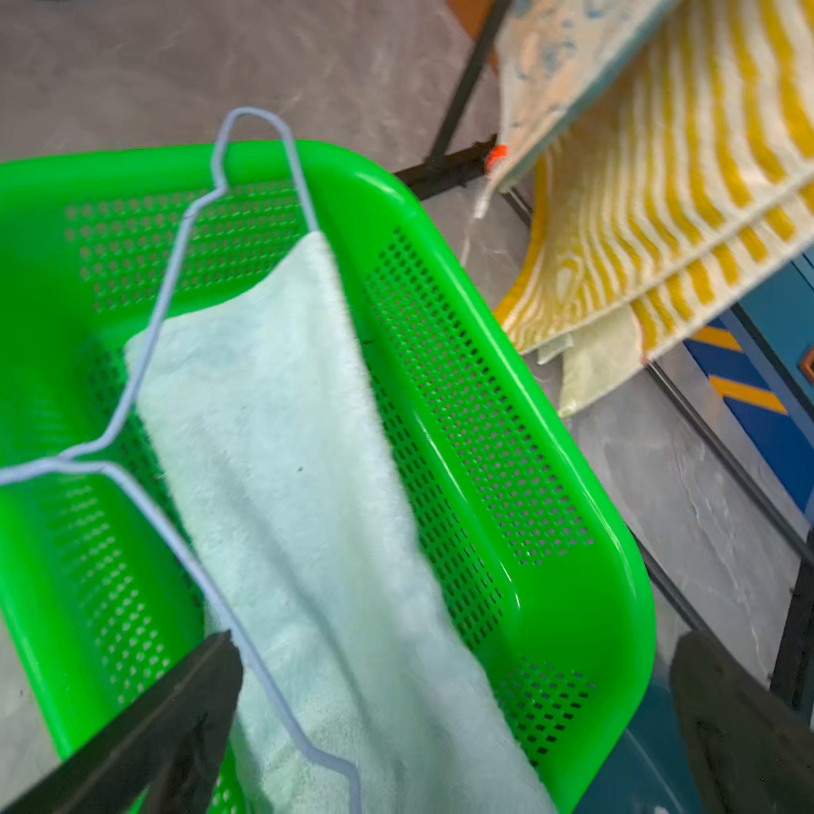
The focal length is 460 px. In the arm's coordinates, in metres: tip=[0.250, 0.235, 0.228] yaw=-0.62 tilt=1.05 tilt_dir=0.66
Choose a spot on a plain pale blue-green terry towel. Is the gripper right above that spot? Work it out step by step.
Plain pale blue-green terry towel: at (259, 411)
Where the gripper would land: (308, 666)
Offset right in the picture ≈ -0.048 m
Offset up in the picture ≈ 0.124 m
Picture right, in the arm's axes = (cos(yaw), sin(yaw)) = (cos(-0.62), sin(-0.62)) = (0.814, -0.581)
Picture up, in the arm's axes = (-sin(yaw), cos(yaw)) = (0.581, 0.814)
Move = offset right * picture right + offset up * picture up = -0.048 * (0.814, -0.581) + 0.124 * (0.581, 0.814) = (0.033, 0.129) m
Target = tip + move = (0.250, 0.235) + (0.033, 0.129) = (0.283, 0.364) m
Distance to move = sqrt(0.033^2 + 0.129^2) = 0.133 m
Lined up (within 0.02 m)? 0.133 >= 0.02, so no
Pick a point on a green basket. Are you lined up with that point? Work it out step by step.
Green basket: at (24, 261)
Where the gripper would land: (308, 666)
Offset right in the picture ≈ -0.170 m
Offset up in the picture ≈ 0.165 m
Picture right, in the arm's axes = (cos(yaw), sin(yaw)) = (cos(-0.62), sin(-0.62)) = (0.814, -0.581)
Picture up, in the arm's axes = (-sin(yaw), cos(yaw)) = (0.581, 0.814)
Move = offset right * picture right + offset up * picture up = -0.170 * (0.814, -0.581) + 0.165 * (0.581, 0.814) = (-0.043, 0.233) m
Target = tip + move = (0.250, 0.235) + (-0.043, 0.233) = (0.207, 0.468) m
Distance to move = sqrt((-0.043)^2 + 0.233^2) = 0.237 m
Lined up (within 0.02 m)? 0.237 >= 0.02, so no
